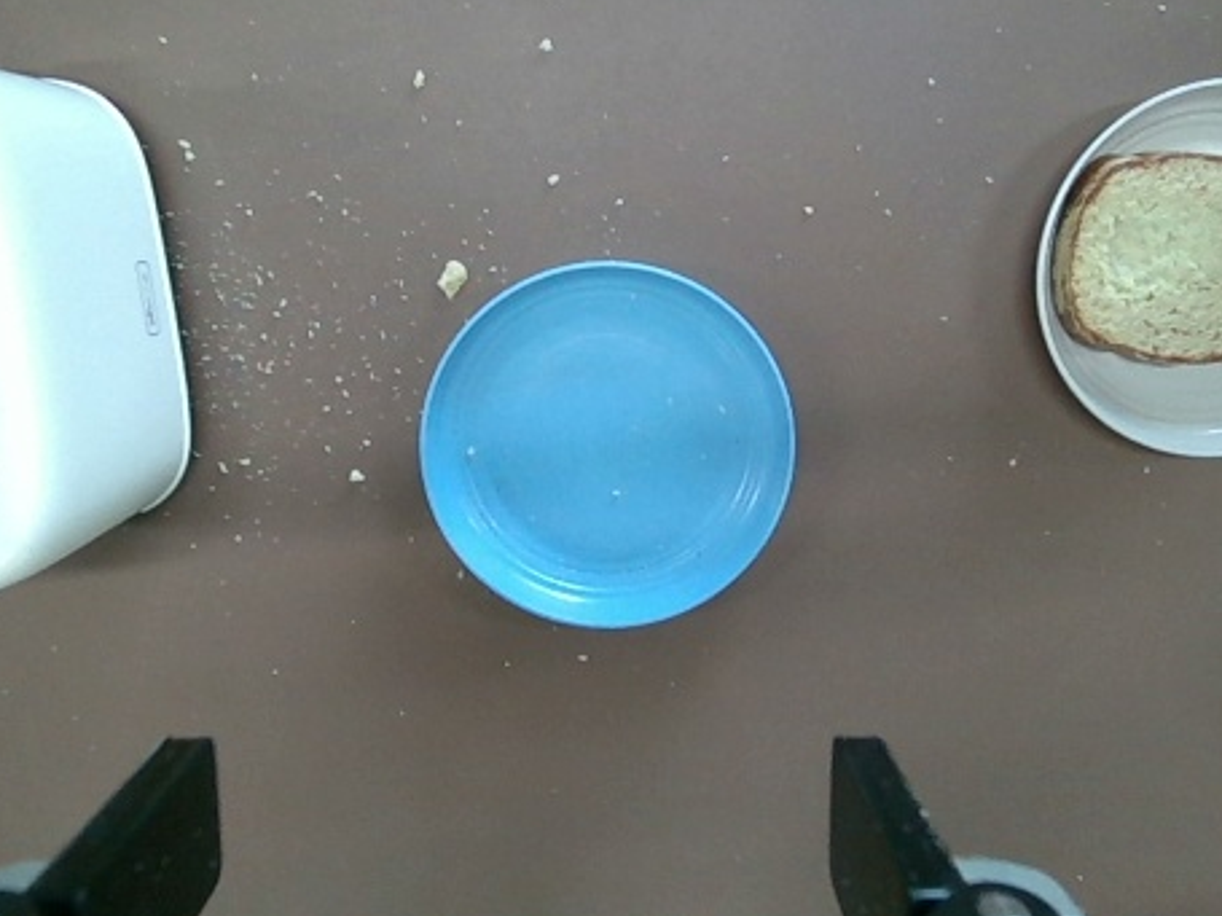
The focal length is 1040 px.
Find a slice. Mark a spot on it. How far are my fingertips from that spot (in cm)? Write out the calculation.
Where the fingertips would meet: pixel (529, 759), depth ≈ 16.4 cm
Slice: pixel (1191, 253), depth ≈ 54.1 cm
Forward = object depth - fingertip depth = 54.1 - 16.4 = 37.7 cm
Right of the fingertips ≈ 32.3 cm
Down from the fingertips ≈ -12.1 cm
Total distance = √(forward² + right² + down²) = √(37.7² + 32.3² + (-12.1)²) = 51.1 cm
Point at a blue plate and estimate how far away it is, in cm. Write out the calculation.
Location: (605, 436)
Opposite edges: (478, 314), (738, 574)
Size in pixels = √((738 - 478)² + (574 - 314)²) = 368 px
Actual size ≈ 19.8 cm
Distance from the camera = focal length · actual size / size in pixels = 1040 · 19.8 / 368 = 56.0 cm
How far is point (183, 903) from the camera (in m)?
0.138
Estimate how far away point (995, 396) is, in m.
0.573
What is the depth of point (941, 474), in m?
0.579
